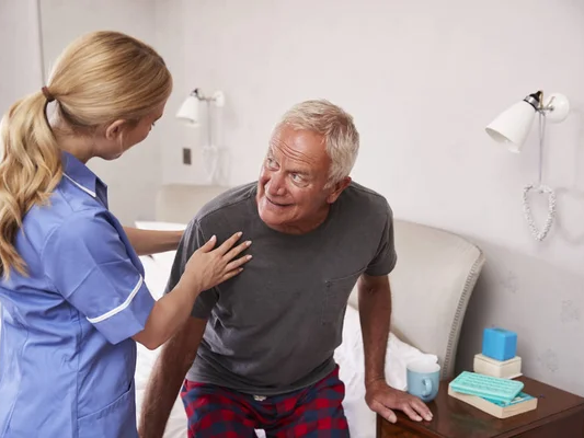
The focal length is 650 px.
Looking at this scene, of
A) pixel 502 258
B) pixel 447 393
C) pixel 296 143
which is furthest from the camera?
pixel 502 258

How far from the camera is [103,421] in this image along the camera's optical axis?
1.17 meters

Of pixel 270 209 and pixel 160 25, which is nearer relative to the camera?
pixel 270 209

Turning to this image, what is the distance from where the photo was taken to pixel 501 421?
1549 millimetres

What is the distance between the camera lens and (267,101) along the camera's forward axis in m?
2.94

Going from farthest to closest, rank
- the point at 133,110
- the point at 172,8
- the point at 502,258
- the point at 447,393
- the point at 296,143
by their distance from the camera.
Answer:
the point at 172,8 > the point at 502,258 > the point at 447,393 > the point at 296,143 > the point at 133,110

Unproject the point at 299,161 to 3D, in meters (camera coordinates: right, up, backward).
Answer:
(0.02, 0.12, -1.38)

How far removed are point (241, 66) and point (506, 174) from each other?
154 cm

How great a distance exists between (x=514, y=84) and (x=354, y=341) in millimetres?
926

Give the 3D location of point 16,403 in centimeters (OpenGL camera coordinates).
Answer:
(-50, -33, -116)

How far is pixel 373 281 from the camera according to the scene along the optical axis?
1.70 m

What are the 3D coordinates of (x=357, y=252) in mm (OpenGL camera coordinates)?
(157, -80, -1553)

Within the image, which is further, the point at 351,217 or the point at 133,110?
the point at 351,217

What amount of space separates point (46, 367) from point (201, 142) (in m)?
2.39

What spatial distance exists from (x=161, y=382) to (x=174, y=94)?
2439mm

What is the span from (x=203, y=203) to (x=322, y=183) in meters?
1.76

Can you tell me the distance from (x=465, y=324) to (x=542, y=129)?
2.27 ft

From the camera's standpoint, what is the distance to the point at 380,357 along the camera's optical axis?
1.68 m

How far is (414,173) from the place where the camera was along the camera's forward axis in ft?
7.50

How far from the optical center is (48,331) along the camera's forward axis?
44.8 inches

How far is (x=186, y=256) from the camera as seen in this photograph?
1.44 meters

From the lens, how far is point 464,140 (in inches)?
82.8
